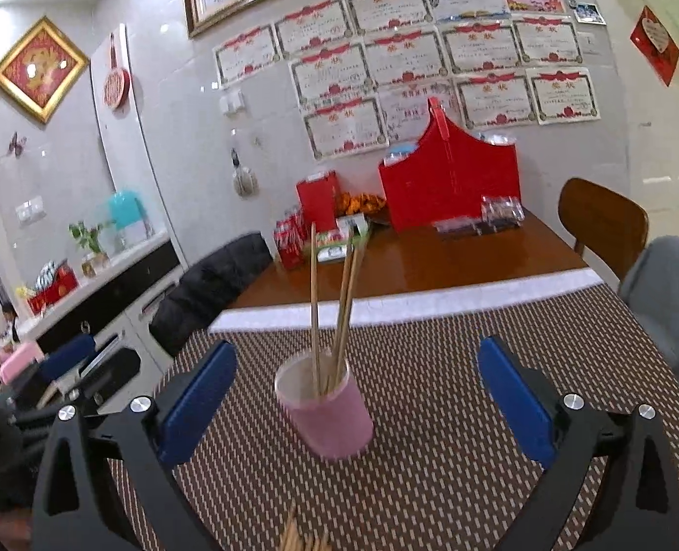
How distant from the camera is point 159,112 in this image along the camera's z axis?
3.523 feet

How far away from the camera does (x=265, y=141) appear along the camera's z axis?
1.051m

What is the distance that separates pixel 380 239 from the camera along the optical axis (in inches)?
34.56

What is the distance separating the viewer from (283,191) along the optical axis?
113.2cm

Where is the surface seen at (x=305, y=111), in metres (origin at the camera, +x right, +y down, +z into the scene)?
(-0.129, -0.579, 0.966)

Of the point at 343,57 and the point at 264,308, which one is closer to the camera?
the point at 264,308

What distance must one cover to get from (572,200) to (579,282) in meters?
0.459

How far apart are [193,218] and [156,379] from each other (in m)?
0.769

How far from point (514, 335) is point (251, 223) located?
1.100 m

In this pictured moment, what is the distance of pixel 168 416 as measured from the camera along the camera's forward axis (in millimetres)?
72

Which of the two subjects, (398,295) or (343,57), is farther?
(343,57)

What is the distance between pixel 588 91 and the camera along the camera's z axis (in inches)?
25.65

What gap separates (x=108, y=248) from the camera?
1159 mm

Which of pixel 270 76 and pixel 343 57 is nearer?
pixel 343 57

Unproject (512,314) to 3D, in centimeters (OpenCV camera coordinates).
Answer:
(27.3, 6.6, 42.4)

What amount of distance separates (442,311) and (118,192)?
1.557 metres

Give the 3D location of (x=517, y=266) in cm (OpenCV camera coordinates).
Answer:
(35.9, -1.4, 53.9)

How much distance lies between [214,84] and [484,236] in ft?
3.728

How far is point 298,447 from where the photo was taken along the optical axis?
335mm

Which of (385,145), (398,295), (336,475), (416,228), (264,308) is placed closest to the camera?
(336,475)

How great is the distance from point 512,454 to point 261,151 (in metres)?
1.172

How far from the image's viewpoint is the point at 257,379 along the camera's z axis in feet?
1.543

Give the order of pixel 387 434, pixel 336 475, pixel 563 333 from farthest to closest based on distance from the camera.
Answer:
pixel 563 333
pixel 387 434
pixel 336 475
